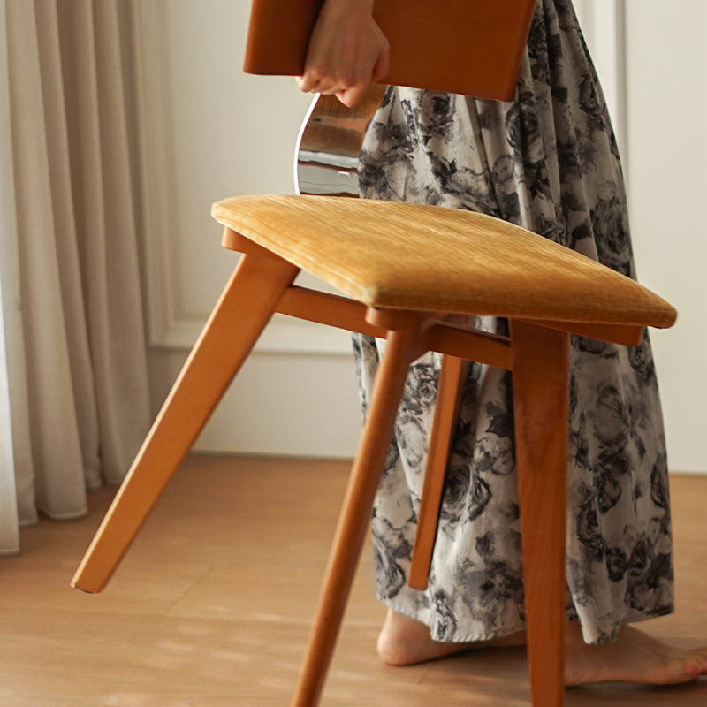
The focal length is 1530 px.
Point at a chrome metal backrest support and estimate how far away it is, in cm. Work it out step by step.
Pixel: (333, 144)
Endpoints: (311, 193), (376, 84)
Size in the image = sqrt((376 - 311)^2 + (193 - 84)^2) = 127 px
Actual size: about 13.8 cm
Distance = focal length * actual size / size in the image = 1530 * 13.8 / 127 = 166.3 cm
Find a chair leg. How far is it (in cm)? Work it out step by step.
Pixel: (188, 408)
Endpoints: (82, 589), (276, 257)
Size in the image = sqrt((276 - 82)^2 + (589 - 257)^2) = 385 px
Actual size: about 39.3 cm
Distance = focal length * actual size / size in the image = 1530 * 39.3 / 385 = 156.2 cm
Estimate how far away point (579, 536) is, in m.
1.890
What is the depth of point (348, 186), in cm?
169.0
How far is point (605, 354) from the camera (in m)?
1.899
